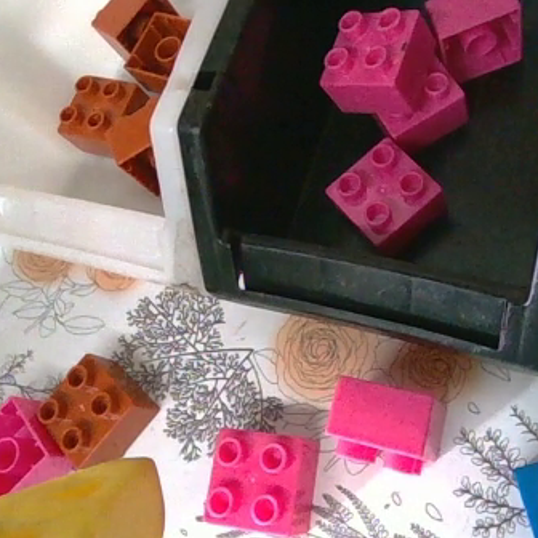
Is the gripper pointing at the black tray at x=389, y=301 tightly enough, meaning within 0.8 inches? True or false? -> false
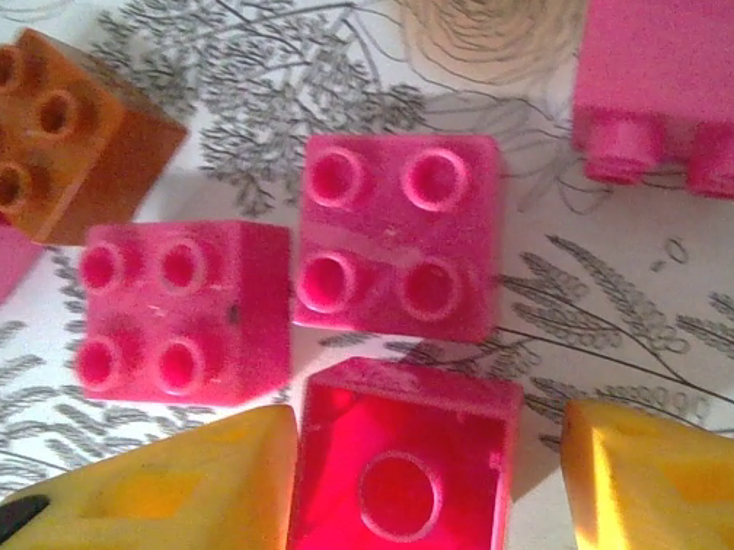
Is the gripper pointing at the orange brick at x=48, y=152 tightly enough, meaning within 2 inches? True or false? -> false
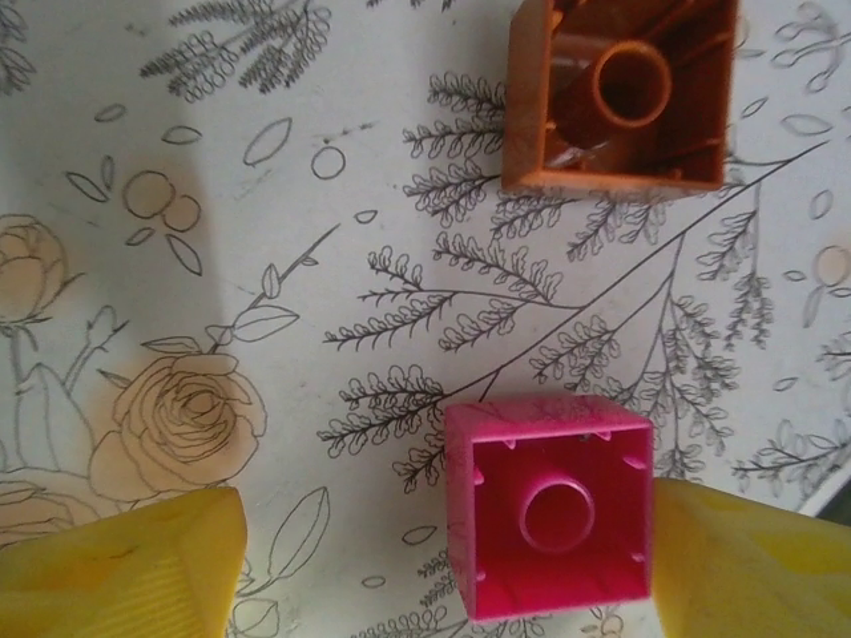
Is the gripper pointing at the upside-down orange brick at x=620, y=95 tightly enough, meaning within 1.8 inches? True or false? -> false
